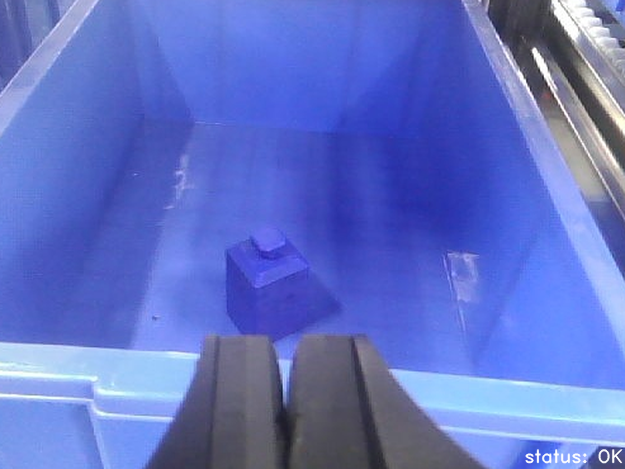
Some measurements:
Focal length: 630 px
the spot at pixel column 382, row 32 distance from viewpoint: 25.0 inches
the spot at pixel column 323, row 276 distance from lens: 20.6 inches
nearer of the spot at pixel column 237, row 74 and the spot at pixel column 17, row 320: the spot at pixel column 17, row 320
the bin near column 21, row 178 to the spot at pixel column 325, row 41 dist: 14.0 inches
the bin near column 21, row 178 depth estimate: 15.4 inches
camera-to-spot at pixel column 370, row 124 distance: 27.5 inches
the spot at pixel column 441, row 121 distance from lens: 24.3 inches
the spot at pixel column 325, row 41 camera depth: 25.2 inches
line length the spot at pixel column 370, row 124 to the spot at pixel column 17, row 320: 17.0 inches
